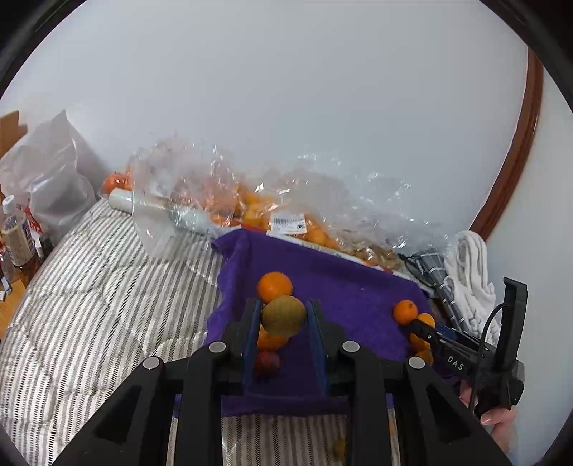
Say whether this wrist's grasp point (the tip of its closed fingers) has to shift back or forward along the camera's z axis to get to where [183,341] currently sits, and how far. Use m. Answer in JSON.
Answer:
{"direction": "forward", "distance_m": 0.045}

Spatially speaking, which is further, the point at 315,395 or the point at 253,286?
the point at 253,286

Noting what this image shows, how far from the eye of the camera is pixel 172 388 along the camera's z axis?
0.201 ft

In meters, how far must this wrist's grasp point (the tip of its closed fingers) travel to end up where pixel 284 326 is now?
0.015

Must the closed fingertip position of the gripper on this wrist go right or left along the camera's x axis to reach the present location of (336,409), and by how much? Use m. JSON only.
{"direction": "right", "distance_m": 0.047}

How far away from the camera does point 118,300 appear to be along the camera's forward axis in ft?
0.566

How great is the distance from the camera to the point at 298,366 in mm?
194

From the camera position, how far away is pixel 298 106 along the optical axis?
32.8 centimetres

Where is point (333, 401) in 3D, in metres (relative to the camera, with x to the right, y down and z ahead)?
(0.040, 0.122, 0.144)

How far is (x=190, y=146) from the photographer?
0.944 feet

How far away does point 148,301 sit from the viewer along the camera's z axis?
0.622 feet

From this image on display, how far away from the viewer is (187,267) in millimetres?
244

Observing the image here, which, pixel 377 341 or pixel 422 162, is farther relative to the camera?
pixel 422 162

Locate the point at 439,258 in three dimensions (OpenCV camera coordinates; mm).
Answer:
(372, 23, 430)

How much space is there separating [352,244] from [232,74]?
373 mm

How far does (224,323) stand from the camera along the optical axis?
0.559 ft

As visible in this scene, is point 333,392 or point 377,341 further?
point 377,341

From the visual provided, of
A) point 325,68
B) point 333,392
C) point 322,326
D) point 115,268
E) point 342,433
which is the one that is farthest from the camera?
point 325,68

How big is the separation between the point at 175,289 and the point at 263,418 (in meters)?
0.157

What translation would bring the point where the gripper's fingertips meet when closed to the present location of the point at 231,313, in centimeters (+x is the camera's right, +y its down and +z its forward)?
(-4.5, 2.1, 5.1)

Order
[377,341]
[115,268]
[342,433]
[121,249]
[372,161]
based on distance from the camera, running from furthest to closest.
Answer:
[372,161]
[377,341]
[121,249]
[115,268]
[342,433]

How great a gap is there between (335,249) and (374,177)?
15.2cm

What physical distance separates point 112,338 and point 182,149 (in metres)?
0.268

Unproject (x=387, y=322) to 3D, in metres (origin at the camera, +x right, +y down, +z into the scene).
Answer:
(0.155, 0.109, 0.291)

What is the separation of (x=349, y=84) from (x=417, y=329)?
16.09 inches

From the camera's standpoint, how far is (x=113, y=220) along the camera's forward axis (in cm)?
24.3
